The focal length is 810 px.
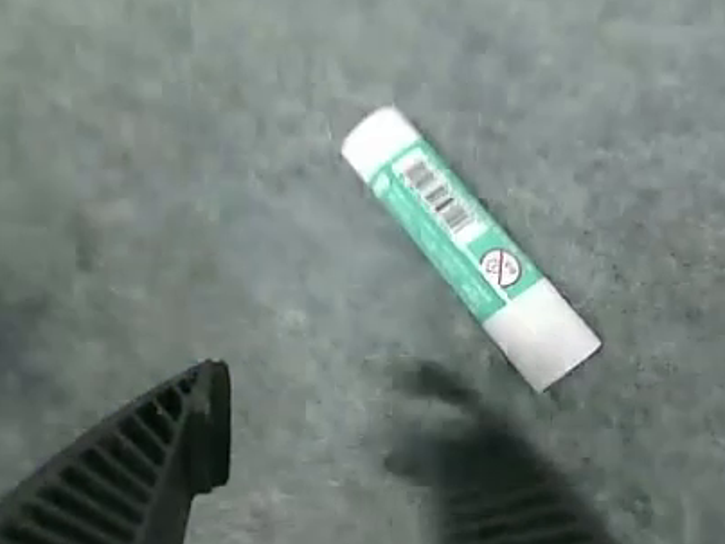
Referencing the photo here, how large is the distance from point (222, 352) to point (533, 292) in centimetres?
8.0

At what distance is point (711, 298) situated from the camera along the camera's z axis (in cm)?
22.6

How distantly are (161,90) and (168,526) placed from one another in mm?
157

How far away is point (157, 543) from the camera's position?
0.10 m

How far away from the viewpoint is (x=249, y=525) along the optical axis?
0.637 feet

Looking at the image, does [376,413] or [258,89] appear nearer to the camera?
[376,413]

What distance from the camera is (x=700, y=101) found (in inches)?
9.75

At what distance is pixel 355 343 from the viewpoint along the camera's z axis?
0.21 meters

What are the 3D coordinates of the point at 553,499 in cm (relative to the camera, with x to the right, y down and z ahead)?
(2.2, 2.6, 9.9)

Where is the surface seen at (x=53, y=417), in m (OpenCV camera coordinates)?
(-0.076, 0.036, 0.197)

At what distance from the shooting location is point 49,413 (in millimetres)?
197

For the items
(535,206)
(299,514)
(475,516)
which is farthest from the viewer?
(535,206)

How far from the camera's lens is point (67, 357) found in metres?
0.20

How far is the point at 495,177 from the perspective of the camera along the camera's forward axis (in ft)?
0.76

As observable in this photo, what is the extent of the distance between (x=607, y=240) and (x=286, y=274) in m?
0.09

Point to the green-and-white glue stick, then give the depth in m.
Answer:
[470,249], 0.208 m

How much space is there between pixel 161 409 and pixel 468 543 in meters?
0.05

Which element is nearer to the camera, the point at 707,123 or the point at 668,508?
the point at 668,508
